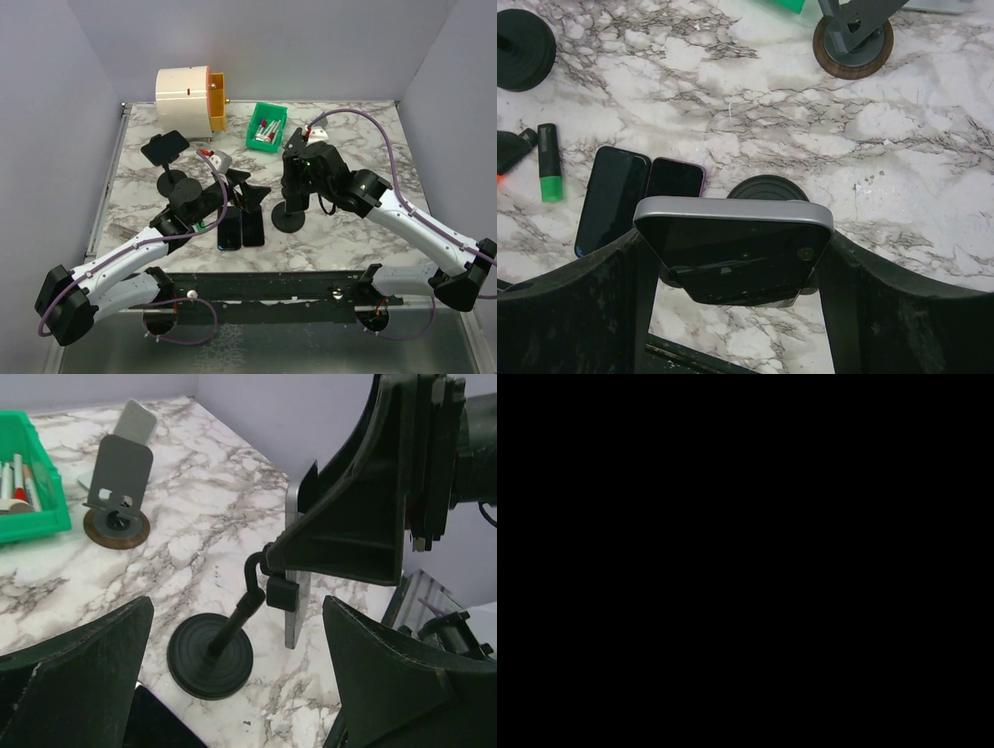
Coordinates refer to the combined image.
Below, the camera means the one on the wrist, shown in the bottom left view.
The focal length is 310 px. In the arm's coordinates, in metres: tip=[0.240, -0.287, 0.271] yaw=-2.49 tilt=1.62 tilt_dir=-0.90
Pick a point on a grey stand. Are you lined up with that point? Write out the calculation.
Grey stand: pixel (116, 490)
Going straight down, the gripper lands at: (157, 731)
Error right in the picture ≈ -0.120 m
Error up in the picture ≈ 0.257 m
Picture right, in the arm's axes = (cos(yaw), sin(yaw)) = (cos(-2.49), sin(-2.49)) = (-0.795, -0.606)
Picture up, in the arm's axes = (-sin(yaw), cos(yaw)) = (0.606, -0.795)
Move = error right · picture right + error up · picture up = -0.120 · (-0.795, -0.606) + 0.257 · (0.606, -0.795) = (0.251, -0.132) m
New position = tip + move = (0.240, -0.287) + (0.251, -0.132) = (0.491, -0.419) m
Distance to move = √(0.251² + (-0.132)²) = 0.284 m
Lined up (within 0.02 m)? 0.284 ≥ 0.02, so no
